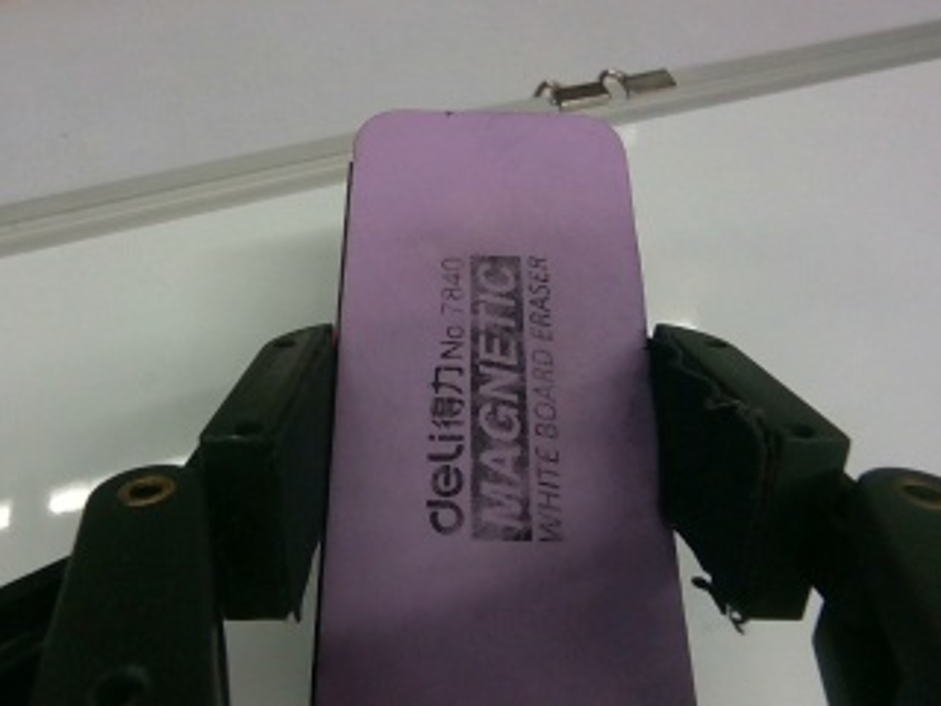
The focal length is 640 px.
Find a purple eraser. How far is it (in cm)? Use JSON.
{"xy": [498, 598], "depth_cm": 7.8}
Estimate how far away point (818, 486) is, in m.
0.067
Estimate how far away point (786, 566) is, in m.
0.069
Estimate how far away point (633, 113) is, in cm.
21.3
